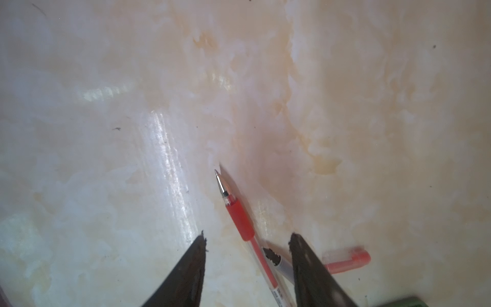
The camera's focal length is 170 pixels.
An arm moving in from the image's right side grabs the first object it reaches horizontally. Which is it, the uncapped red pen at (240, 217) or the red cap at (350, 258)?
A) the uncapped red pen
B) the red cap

B

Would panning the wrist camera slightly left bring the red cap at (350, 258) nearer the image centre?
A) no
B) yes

A

